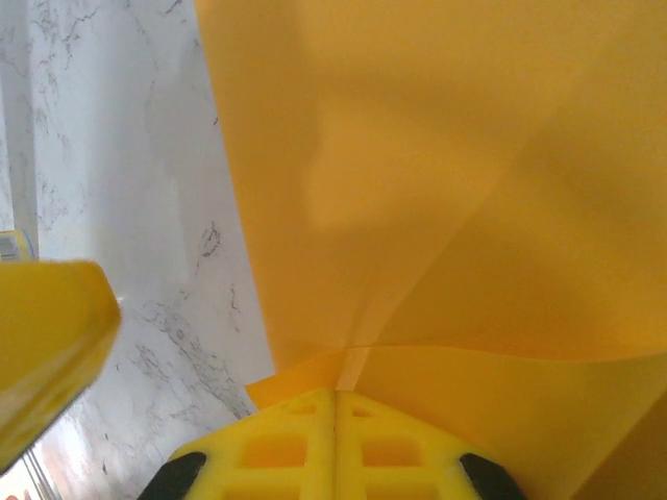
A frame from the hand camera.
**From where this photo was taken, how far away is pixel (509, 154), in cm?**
It's roughly 6 centimetres from the lens.

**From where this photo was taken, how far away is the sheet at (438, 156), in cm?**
It's roughly 7 centimetres from the lens.

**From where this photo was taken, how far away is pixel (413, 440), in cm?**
It's roughly 7 centimetres from the lens.

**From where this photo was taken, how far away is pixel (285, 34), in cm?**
It's roughly 9 centimetres from the lens.

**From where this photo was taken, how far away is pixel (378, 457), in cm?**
It's roughly 7 centimetres from the lens.

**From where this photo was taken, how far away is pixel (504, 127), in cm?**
It's roughly 6 centimetres from the lens.

